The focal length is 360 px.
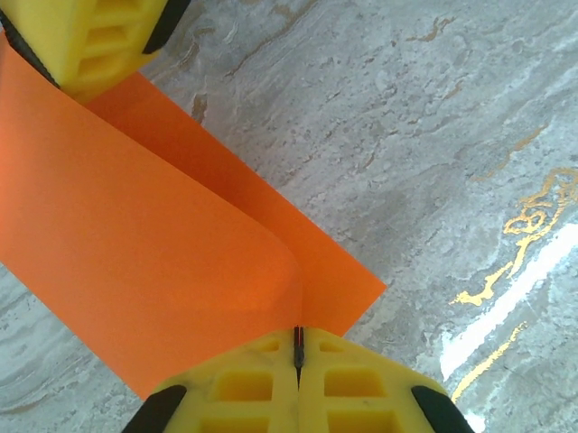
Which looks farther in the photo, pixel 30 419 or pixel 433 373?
pixel 30 419

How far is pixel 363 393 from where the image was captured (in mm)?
71

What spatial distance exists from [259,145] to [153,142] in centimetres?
4.3

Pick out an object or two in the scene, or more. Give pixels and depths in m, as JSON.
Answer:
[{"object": "paper", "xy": [163, 244], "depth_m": 0.129}]

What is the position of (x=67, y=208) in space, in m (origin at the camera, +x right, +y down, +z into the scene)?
(-0.085, -0.003, 0.133)

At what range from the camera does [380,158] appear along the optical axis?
121mm

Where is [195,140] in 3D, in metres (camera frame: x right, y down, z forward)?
(-0.037, -0.029, 0.133)

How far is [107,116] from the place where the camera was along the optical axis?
0.14 m

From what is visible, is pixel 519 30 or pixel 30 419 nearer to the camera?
pixel 519 30

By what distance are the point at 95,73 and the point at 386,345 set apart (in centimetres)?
11.8

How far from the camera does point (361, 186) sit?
0.400 feet

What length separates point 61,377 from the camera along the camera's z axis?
14.3 centimetres

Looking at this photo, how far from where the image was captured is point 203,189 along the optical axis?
12.9 cm

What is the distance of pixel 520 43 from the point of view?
11.3 cm

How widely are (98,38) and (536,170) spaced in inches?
5.01

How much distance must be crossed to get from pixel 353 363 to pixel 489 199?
0.08 meters

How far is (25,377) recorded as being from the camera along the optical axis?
0.479 ft
